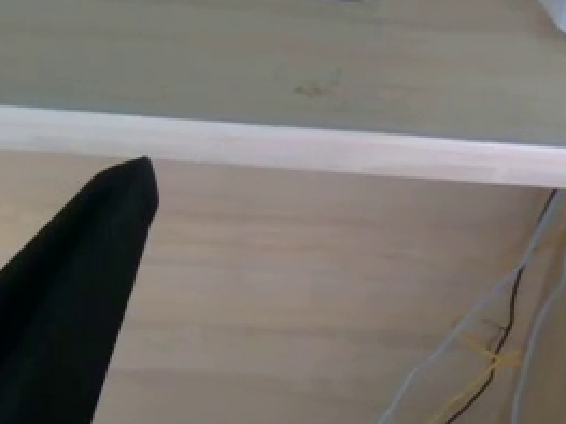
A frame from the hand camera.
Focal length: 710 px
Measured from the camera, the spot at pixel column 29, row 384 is 8.5 cm away.
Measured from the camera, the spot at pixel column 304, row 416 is 104.4 cm away.
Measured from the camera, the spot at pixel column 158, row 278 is 90.5 cm away.
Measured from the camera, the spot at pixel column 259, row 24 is 31.4 cm away.
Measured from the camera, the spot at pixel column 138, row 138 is 24.9 cm away.
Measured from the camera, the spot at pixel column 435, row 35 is 31.4 cm away.
